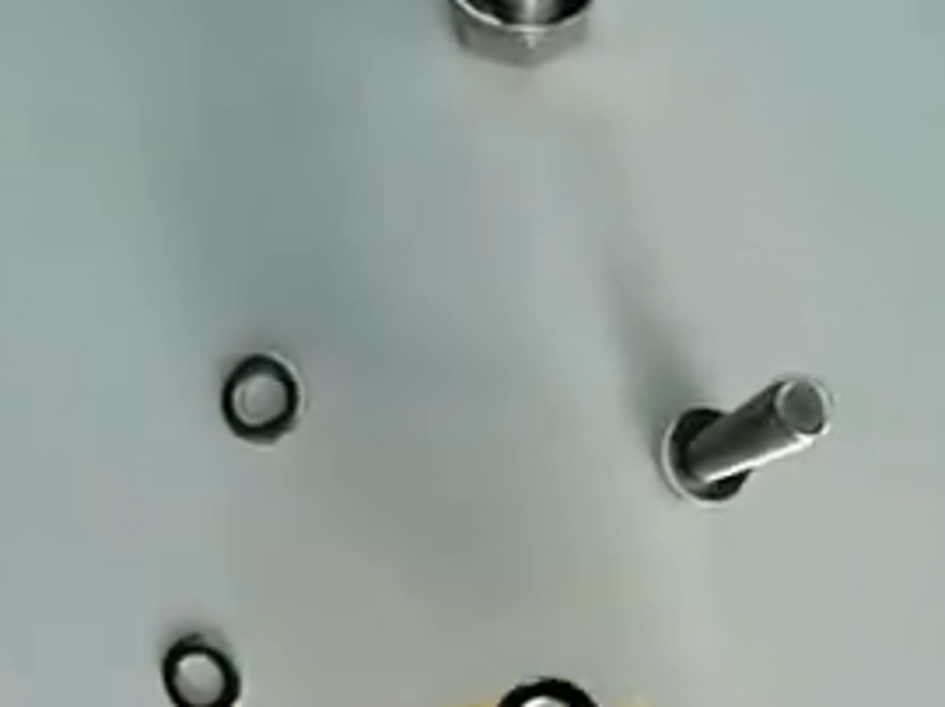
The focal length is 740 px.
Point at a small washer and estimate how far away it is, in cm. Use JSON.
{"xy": [264, 397], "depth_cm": 15.7}
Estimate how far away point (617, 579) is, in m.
0.150
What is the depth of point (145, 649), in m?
0.147
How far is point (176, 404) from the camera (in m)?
0.157
